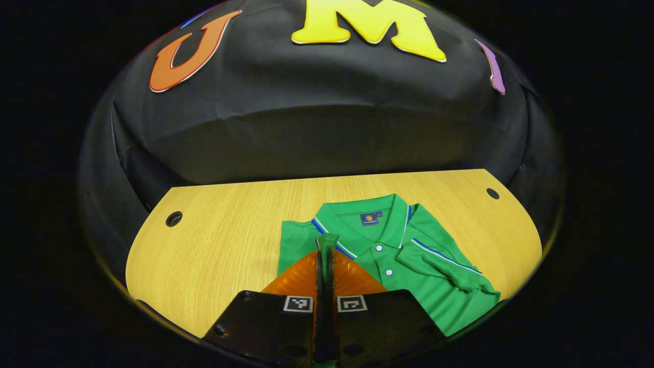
depth gap point (403, 131) vs the wooden table near (219, 245): 10.2 cm.
depth diff point (246, 147) - point (327, 291): 23.4 cm.
the green polo shirt near (409, 265) depth (from camera): 16.6 cm.
true distance the wooden table near (219, 245) to point (388, 152): 39.1 cm.
point (279, 77) depth value: 22.8 cm.
